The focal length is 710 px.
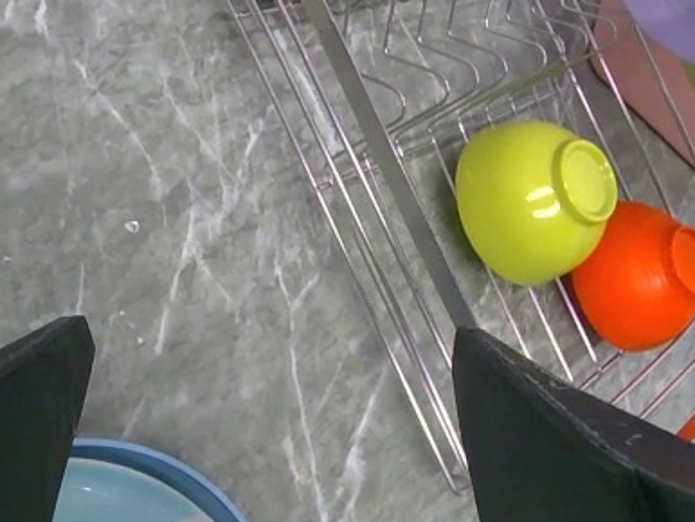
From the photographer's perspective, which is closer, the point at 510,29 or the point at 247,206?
the point at 247,206

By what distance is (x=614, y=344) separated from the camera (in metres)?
0.512

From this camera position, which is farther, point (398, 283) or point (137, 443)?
point (398, 283)

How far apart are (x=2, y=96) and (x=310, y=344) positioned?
20.9cm

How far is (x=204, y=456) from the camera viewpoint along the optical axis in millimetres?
354

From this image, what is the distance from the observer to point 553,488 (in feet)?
0.307

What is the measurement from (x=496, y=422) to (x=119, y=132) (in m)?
0.302

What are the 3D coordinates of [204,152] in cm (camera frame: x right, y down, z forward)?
(-8.1, -6.2, 39.3)

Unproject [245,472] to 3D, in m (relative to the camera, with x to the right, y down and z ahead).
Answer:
(-0.053, 0.110, 0.364)

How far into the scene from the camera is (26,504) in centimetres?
11.3

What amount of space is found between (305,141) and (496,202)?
0.123 m

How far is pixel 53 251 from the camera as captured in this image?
33.3 cm

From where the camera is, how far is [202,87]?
1.320 ft

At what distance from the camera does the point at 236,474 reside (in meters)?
0.361

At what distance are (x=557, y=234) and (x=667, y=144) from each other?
0.303 m

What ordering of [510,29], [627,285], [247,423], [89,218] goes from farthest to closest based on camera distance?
[510,29] → [627,285] → [247,423] → [89,218]

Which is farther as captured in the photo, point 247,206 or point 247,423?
point 247,206

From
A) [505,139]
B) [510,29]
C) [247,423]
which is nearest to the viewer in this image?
[247,423]

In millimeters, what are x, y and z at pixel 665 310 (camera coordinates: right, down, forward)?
(211, 33, 483)

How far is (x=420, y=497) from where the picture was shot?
0.423m

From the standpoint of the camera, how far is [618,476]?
7.6 cm

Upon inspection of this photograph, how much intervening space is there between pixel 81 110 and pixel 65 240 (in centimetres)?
7.1

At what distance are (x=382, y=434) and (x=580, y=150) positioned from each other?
0.212 m
